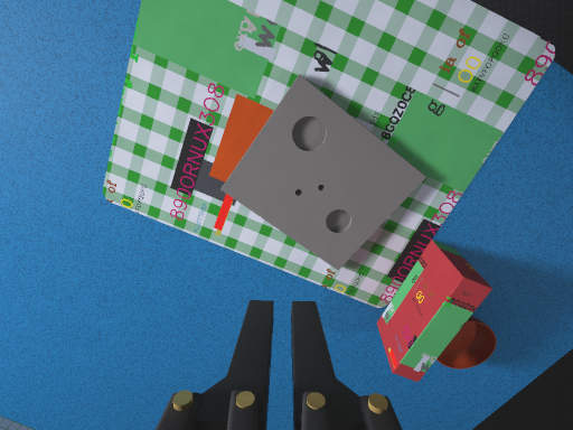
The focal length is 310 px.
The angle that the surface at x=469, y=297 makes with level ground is 0 deg.
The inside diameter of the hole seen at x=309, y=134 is 0.04 meters.
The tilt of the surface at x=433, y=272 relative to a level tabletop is 90 deg.
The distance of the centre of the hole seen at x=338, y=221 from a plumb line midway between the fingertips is 0.09 meters.
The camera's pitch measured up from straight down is 22 deg.
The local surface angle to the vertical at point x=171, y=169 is 90 deg.
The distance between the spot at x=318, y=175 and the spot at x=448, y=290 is 0.19 meters.
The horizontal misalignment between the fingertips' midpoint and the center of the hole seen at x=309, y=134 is 0.04 meters.
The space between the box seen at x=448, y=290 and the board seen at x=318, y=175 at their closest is 0.07 meters.
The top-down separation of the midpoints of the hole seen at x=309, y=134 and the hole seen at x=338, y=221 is 0.11 meters.
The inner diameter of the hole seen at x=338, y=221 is 0.03 meters.
